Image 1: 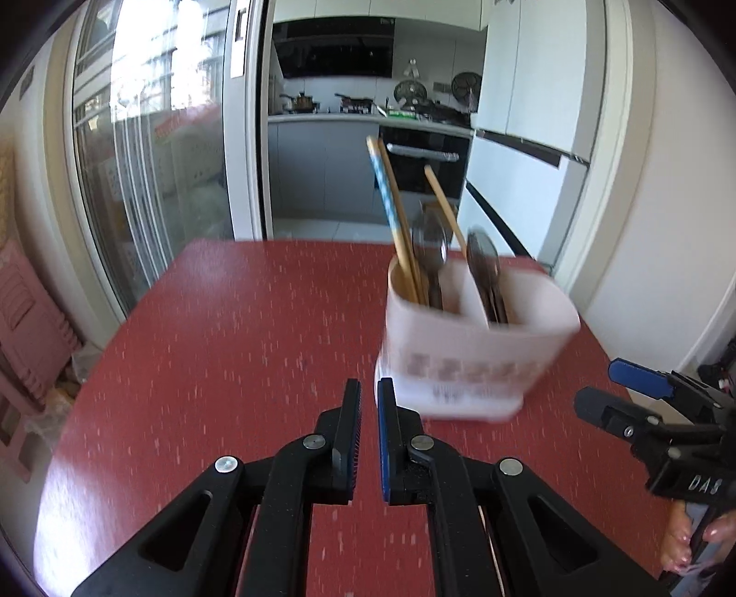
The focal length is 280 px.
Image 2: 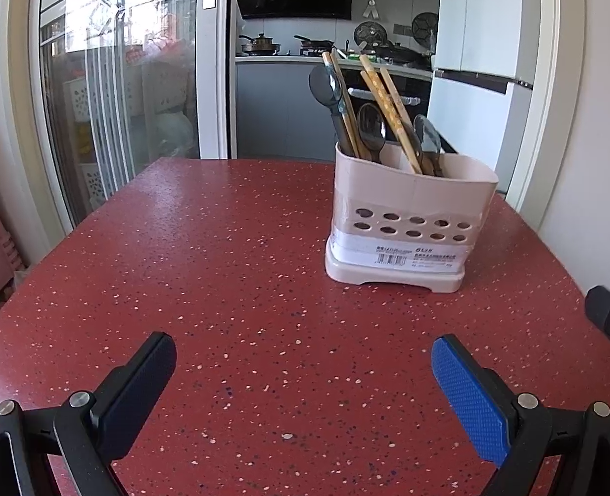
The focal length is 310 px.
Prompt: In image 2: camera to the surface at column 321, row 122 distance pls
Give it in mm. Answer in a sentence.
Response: The surface at column 321, row 122 sits 1900 mm from the camera.

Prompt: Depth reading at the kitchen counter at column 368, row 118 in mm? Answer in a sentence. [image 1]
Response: The scene depth at the kitchen counter at column 368, row 118 is 1479 mm.

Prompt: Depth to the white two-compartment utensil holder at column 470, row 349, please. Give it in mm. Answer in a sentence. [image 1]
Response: Seen from the camera, the white two-compartment utensil holder at column 470, row 349 lies at a depth of 189 mm.

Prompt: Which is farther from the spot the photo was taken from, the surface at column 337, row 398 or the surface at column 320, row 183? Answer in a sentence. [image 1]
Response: Checking the surface at column 337, row 398 against the surface at column 320, row 183, the farther from the camera turns out to be the surface at column 320, row 183.

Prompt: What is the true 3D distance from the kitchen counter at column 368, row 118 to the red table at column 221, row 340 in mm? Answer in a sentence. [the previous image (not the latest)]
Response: As the crow flies, the kitchen counter at column 368, row 118 to the red table at column 221, row 340 is 1731 mm.

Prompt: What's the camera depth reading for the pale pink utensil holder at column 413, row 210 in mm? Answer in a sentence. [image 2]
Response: The range from the camera to the pale pink utensil holder at column 413, row 210 is 256 mm.

